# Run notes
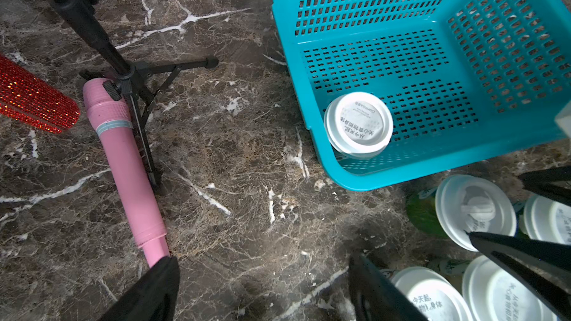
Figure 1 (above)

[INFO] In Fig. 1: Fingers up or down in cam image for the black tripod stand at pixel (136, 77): Up
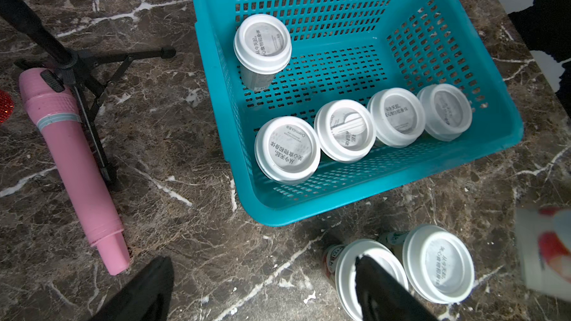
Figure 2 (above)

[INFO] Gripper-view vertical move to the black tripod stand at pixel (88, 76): Up
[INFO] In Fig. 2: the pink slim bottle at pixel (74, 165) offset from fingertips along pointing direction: 13.2 centimeters
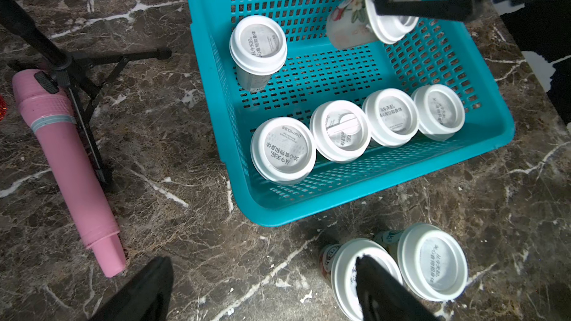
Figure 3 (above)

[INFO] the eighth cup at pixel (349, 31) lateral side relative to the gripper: Right
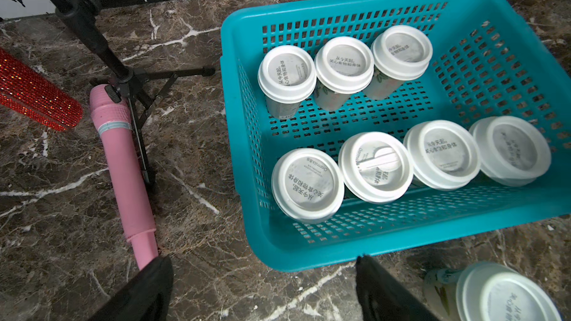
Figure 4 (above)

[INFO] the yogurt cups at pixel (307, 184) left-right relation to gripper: Right
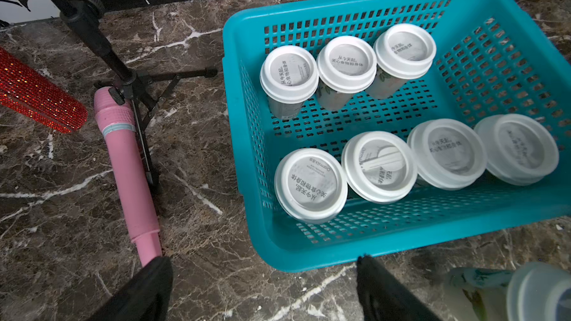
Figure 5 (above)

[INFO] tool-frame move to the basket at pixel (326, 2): Right: 7.6 centimeters, up: 11.7 centimeters and forward: 23.9 centimeters
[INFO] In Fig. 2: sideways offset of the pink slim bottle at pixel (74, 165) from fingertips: Left: 20.3 centimeters
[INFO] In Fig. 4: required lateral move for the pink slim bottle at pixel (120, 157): Left
